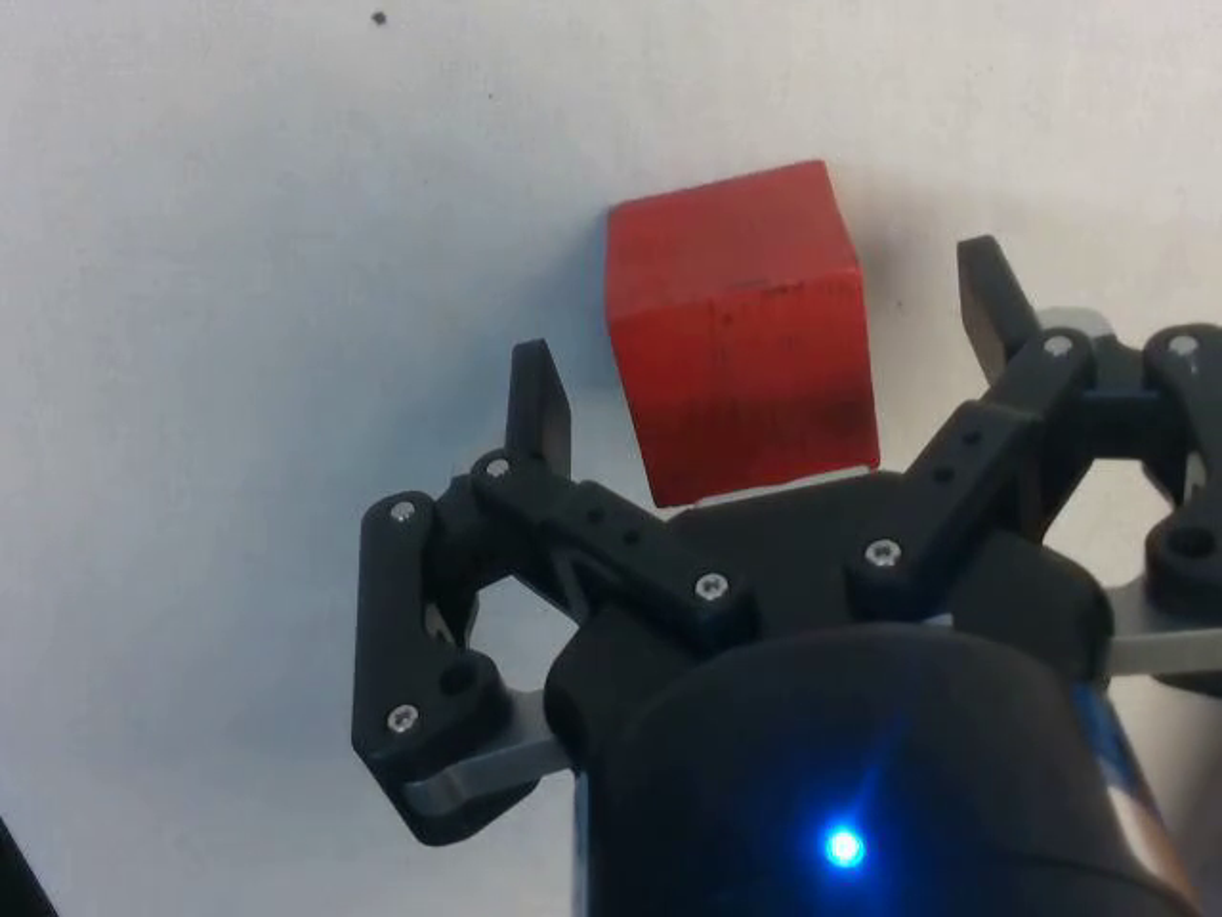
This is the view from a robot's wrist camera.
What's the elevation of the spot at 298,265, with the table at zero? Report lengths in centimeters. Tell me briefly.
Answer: Its height is 0.0 cm.
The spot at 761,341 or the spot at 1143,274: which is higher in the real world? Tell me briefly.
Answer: The spot at 761,341 is higher.
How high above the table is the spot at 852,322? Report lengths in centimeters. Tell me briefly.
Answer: It's 5.4 cm up.
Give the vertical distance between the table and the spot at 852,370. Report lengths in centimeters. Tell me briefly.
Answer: It's 5.4 cm up.
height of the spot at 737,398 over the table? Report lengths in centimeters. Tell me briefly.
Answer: Its height is 5.3 cm.
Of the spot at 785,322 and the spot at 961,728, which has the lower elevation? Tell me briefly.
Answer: It's the spot at 785,322.
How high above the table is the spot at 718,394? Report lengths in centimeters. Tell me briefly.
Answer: Its height is 5.3 cm.
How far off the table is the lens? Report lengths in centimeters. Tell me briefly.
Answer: The camera is at 24.2 cm.
